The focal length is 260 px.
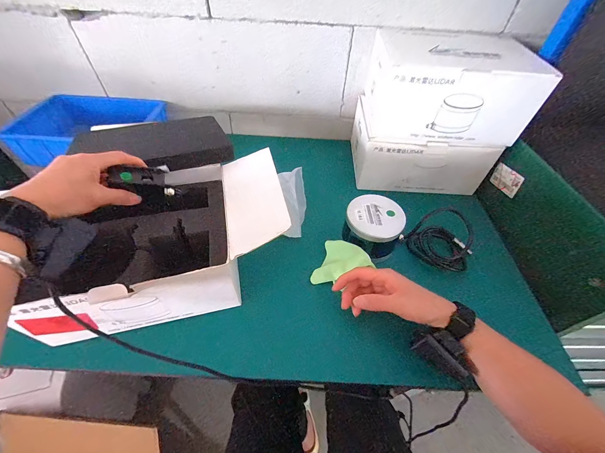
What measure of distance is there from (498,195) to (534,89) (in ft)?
0.690

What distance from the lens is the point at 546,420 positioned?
302mm

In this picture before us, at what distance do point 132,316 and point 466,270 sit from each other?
540 millimetres

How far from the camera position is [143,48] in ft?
1.927

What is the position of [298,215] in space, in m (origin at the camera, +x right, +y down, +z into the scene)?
(-0.007, -0.021, 0.499)

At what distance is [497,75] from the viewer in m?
0.395

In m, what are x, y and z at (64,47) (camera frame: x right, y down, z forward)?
(-0.536, -0.403, 0.591)

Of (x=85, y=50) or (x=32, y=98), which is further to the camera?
(x=32, y=98)

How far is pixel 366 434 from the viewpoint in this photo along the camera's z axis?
507 millimetres

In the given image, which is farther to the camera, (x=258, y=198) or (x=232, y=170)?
(x=232, y=170)

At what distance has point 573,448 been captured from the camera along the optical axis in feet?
0.938

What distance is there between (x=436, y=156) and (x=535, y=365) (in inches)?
14.87

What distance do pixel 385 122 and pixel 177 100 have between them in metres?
0.519

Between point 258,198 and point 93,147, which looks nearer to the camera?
point 258,198

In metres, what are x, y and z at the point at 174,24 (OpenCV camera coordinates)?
(-0.268, -0.425, 0.552)

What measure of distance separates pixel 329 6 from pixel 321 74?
4.91 inches

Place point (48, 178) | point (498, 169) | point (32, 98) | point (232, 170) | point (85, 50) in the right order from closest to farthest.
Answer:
point (48, 178)
point (232, 170)
point (498, 169)
point (85, 50)
point (32, 98)

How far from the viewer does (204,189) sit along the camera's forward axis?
43.4 cm

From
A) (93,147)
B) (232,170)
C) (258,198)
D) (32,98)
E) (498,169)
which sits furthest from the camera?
(32,98)

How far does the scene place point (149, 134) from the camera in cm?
52.9

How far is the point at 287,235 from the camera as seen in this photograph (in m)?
0.503

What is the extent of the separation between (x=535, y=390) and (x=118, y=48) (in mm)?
953

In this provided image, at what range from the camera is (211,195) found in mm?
434
